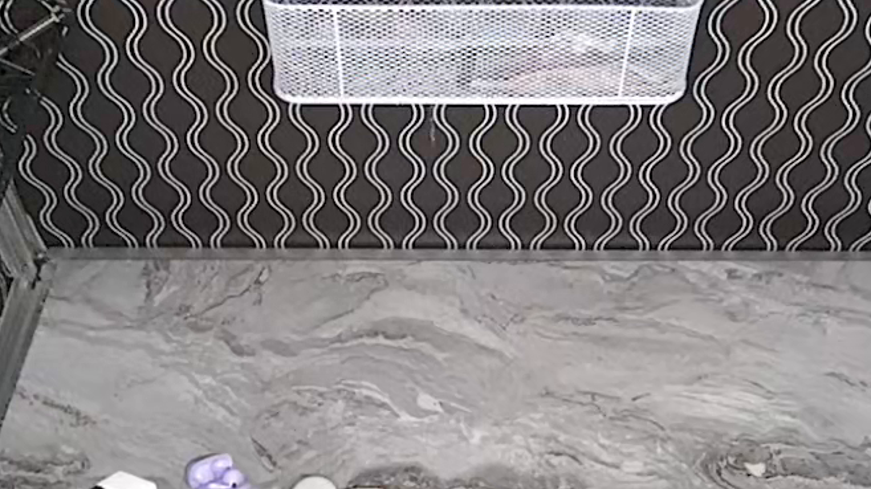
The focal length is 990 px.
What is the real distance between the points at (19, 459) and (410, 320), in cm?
45.3
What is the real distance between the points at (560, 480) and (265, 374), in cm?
35.2
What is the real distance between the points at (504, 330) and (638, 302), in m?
0.169
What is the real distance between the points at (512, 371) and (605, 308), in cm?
14.8
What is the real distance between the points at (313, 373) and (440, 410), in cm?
15.5
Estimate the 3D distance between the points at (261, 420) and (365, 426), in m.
0.113
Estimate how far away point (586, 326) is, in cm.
116.4
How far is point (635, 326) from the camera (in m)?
1.161
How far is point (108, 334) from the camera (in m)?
1.154
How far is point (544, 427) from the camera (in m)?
1.075
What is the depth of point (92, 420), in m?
1.075
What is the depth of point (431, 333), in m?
1.156
